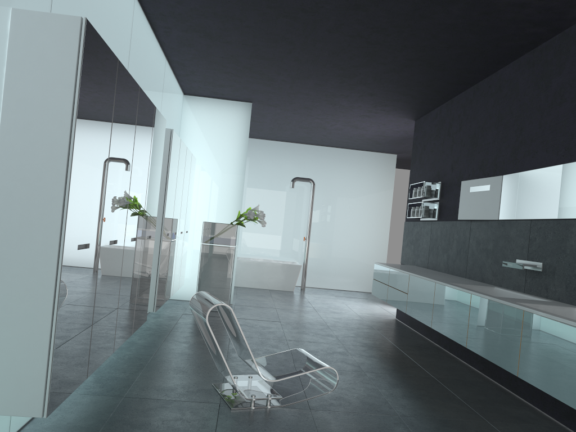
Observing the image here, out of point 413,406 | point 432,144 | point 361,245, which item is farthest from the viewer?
point 361,245

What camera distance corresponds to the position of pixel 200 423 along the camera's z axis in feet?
12.3

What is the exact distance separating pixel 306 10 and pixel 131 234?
115 inches

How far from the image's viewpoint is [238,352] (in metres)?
4.63

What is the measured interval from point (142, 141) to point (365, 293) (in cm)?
962

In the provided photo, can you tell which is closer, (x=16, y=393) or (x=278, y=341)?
(x=16, y=393)

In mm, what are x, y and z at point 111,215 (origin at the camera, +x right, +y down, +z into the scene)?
(-1286, -85, 3626)

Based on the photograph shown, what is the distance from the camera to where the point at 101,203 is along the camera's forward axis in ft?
11.0

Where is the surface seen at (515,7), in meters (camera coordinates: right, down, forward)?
(2.13, -2.05, 4.67)

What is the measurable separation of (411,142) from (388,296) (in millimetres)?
5241

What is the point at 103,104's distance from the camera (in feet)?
10.5

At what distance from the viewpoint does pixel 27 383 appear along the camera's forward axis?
2.73 meters

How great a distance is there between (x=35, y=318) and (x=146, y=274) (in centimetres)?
247

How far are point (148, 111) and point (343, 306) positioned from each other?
6897 mm

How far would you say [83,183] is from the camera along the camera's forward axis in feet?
9.71

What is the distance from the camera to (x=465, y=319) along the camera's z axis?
497 cm

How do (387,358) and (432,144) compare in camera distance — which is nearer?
(387,358)

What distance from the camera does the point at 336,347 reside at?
6.63 meters

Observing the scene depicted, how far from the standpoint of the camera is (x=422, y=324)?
812 centimetres

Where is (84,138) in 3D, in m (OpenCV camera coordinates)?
(-1.18, -0.51, 2.89)

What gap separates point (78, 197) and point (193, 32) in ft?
12.8

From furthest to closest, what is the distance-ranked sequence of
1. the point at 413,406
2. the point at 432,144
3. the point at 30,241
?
the point at 432,144 > the point at 413,406 > the point at 30,241

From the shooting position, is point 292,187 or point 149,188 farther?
point 292,187
